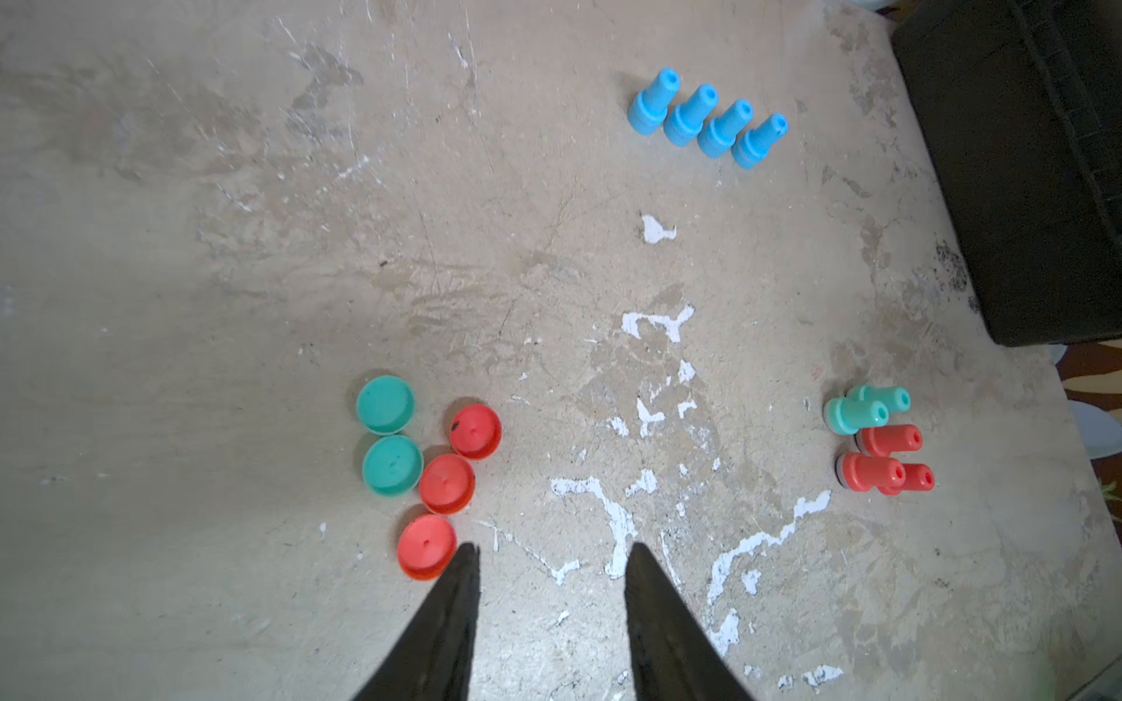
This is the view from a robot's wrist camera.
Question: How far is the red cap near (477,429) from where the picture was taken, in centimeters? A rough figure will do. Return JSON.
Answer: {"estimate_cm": 21}

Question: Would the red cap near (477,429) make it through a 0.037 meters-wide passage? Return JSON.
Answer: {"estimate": true}

